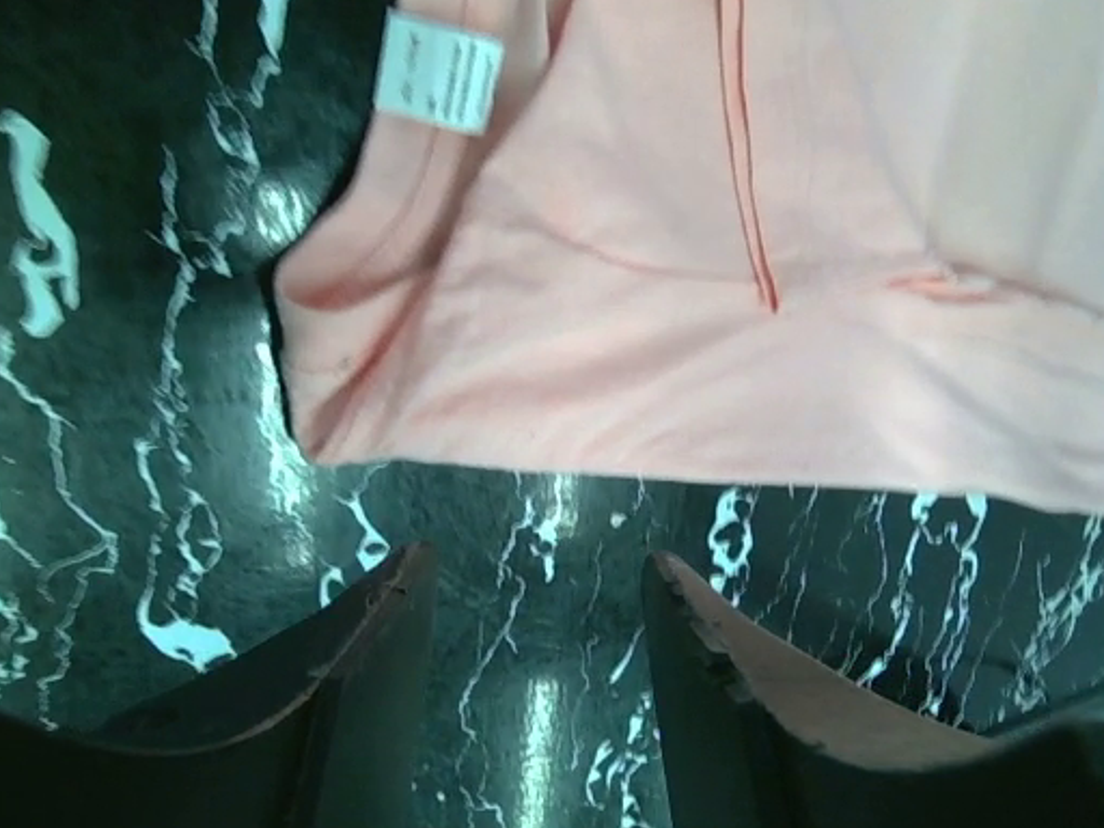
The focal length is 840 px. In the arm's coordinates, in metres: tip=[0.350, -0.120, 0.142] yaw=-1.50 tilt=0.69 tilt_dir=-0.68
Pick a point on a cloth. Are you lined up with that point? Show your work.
Cloth: pixel (831, 208)
Spot straight below the gripper: (342, 387)
Offset right in the picture ~ 0.194 m
Offset up in the picture ~ 0.043 m
Picture right, in the arm's axes = (cos(yaw), sin(yaw)) = (cos(-1.50), sin(-1.50)) = (0.071, -0.997)
Picture up, in the arm's axes = (-sin(yaw), cos(yaw)) = (0.997, 0.071)
Move = offset right * picture right + offset up * picture up = 0.194 * (0.071, -0.997) + 0.043 * (0.997, 0.071) = (0.057, -0.190) m
Target = tip + move = (0.350, -0.120) + (0.057, -0.190) = (0.407, -0.310) m
Distance to move = sqrt(0.057**2 + (-0.190)**2) = 0.198 m
Lined up (within 0.02 m)? 0.198 >= 0.02, so no
